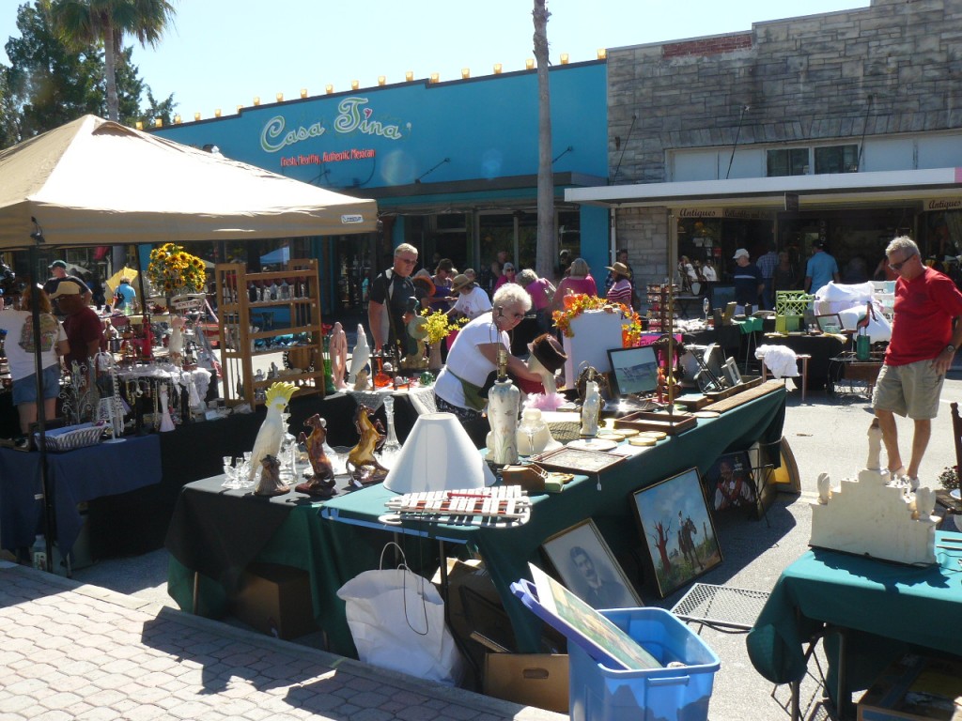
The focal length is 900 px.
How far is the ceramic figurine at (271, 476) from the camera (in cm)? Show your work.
Opposite edges: (269, 454), (269, 497)
True size ~ 20.4 cm
Size in the image = 497 - 454 = 43 px
Distance from the camera = focal length * true size / size in the image = 900 * 20.4 / 43 = 427.0 cm
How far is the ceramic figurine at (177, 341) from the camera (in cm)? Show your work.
Opposite edges: (178, 315), (175, 365)
True size ~ 37.6 cm
Size in the image = sqrt((178 - 175)**2 + (365 - 315)**2) = 50 px
Distance from the camera = focal length * true size / size in the image = 900 * 37.6 / 50 = 676.8 cm
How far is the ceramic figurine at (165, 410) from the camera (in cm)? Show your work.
Opposite edges: (165, 385), (165, 432)
True size ~ 31.2 cm
Size in the image = 432 - 385 = 47 px
Distance from the camera = focal length * true size / size in the image = 900 * 31.2 / 47 = 597.4 cm
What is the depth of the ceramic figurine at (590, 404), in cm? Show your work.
Opposite edges: (594, 379), (587, 438)
True size ~ 33.0 cm
Size in the image = sqrt((594 - 587)**2 + (438 - 379)**2) = 59 px
Distance from the camera = focal length * true size / size in the image = 900 * 33.0 / 59 = 503.4 cm
